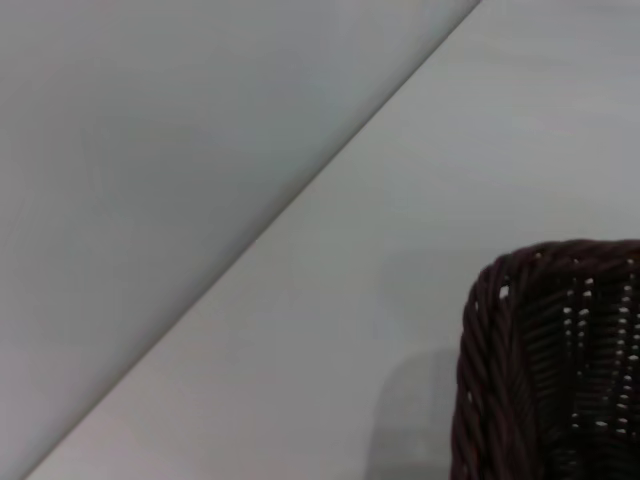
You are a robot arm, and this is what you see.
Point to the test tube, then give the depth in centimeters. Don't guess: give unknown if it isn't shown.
unknown
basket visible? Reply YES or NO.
YES
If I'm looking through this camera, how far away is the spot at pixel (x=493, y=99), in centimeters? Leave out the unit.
45.7
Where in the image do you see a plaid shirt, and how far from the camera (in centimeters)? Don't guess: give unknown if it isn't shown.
unknown
